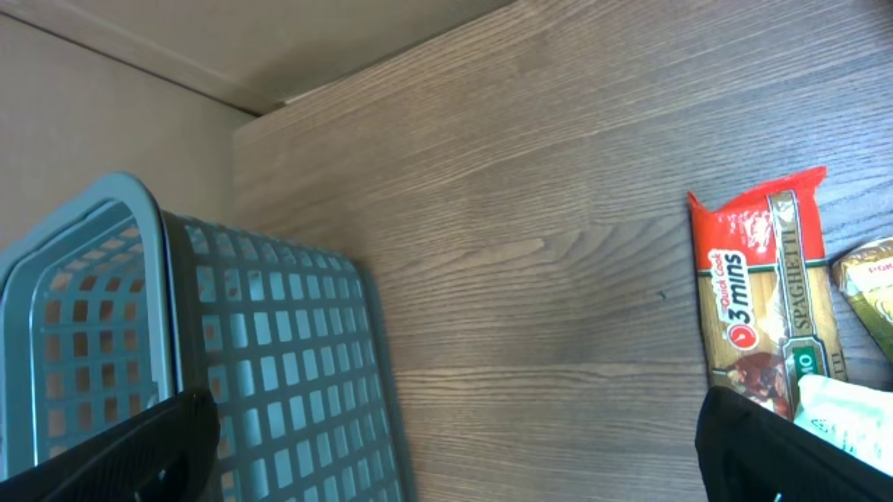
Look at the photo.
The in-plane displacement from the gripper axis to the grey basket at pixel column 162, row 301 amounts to 0.180 meters left and 0.082 meters down.
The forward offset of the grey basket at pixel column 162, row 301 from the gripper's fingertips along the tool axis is 0.171 meters.
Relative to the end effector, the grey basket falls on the left.
